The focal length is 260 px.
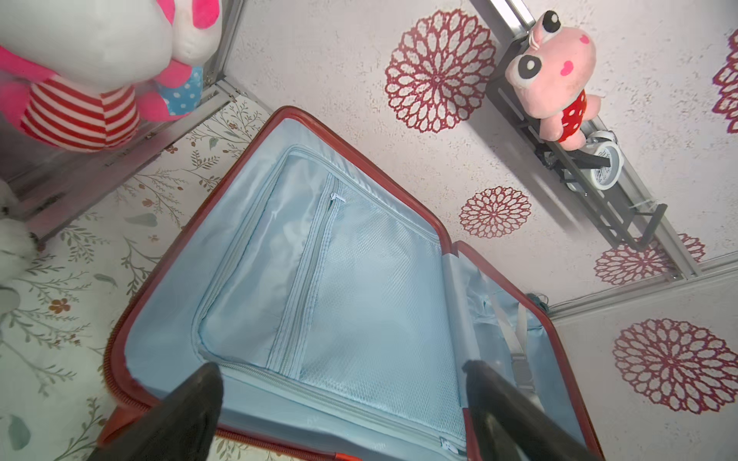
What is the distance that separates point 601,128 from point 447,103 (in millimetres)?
273

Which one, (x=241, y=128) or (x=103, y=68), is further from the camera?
(x=241, y=128)

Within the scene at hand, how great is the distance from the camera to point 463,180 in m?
0.641

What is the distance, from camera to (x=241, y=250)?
27.2 cm

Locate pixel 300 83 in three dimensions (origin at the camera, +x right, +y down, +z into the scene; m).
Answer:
(-0.110, -0.293, 0.558)

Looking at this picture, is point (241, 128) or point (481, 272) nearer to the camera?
point (241, 128)

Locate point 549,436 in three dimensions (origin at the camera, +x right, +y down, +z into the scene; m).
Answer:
(0.046, 0.045, 0.059)

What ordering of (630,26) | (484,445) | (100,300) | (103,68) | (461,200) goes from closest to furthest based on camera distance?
(484,445), (103,68), (100,300), (630,26), (461,200)

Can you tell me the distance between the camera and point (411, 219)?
1.564 ft

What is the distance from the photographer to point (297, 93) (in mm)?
572

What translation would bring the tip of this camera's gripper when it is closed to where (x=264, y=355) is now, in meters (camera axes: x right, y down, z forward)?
(-0.081, 0.060, 0.145)

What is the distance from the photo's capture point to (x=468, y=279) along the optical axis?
19.53 inches

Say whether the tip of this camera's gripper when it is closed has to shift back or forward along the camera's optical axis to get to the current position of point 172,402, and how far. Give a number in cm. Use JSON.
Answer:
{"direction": "back", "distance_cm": 1.8}

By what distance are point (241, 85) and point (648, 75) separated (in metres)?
0.754

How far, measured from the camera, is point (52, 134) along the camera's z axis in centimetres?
24.2

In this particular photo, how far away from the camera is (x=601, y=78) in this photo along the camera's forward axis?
1.482 feet

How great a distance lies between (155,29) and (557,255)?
3.121 ft

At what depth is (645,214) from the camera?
545 millimetres

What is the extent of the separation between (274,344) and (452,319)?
276 mm

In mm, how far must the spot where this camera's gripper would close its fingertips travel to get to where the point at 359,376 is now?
207

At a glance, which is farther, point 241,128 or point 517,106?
point 241,128

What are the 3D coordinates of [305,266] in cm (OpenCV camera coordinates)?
(-5.5, 4.2, 30.6)

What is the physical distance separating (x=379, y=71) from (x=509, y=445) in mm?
567

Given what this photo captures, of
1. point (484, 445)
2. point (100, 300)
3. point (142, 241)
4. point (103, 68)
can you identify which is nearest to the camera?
point (484, 445)

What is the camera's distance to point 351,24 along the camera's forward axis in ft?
1.543

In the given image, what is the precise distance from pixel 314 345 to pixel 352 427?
0.079 meters

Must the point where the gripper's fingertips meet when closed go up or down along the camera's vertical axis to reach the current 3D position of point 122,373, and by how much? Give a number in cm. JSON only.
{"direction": "down", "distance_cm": 4.1}
